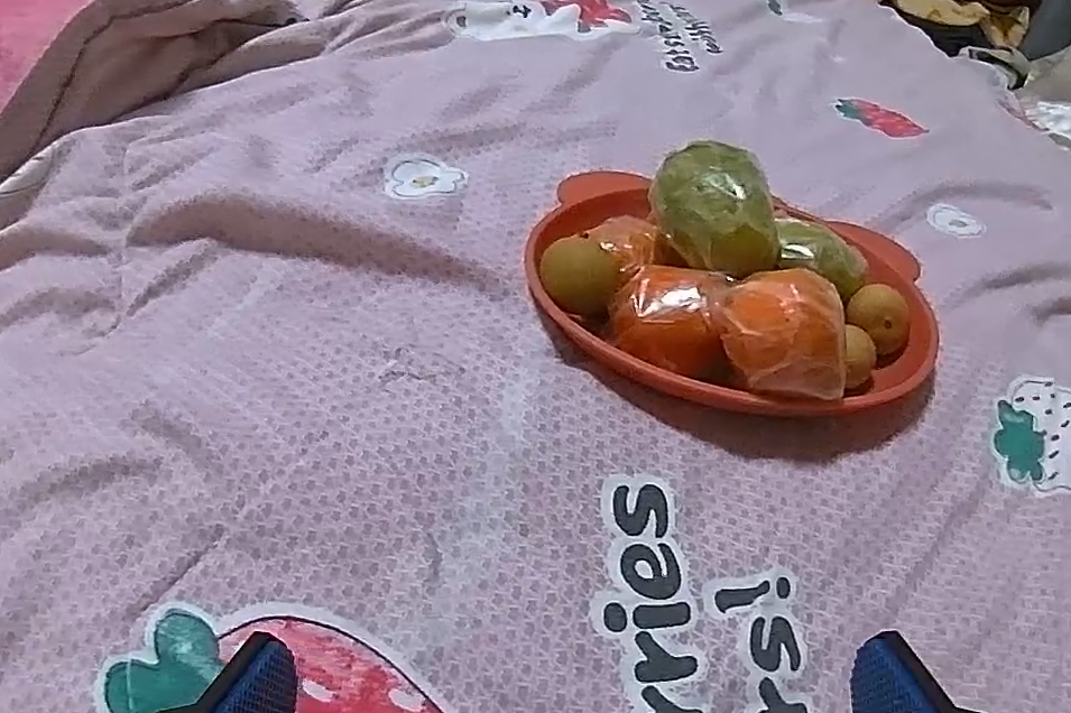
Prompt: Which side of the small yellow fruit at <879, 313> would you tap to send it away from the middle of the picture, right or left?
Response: left

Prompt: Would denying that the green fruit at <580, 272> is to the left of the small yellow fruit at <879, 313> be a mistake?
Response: yes

